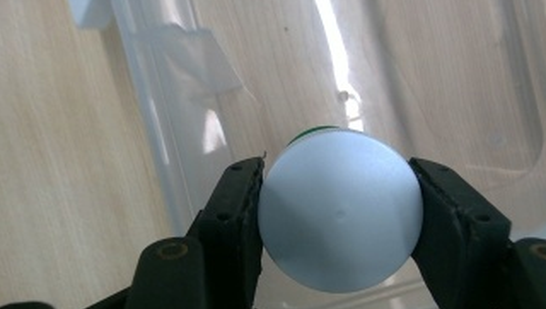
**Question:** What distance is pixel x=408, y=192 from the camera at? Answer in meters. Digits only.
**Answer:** 0.086

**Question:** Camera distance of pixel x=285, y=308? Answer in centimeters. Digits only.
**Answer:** 20.9

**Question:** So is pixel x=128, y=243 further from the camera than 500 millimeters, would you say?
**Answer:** No

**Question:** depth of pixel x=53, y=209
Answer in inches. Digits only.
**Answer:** 8.4

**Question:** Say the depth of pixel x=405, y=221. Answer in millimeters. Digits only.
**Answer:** 86

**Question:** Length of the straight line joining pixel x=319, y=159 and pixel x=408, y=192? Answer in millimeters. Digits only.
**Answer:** 23

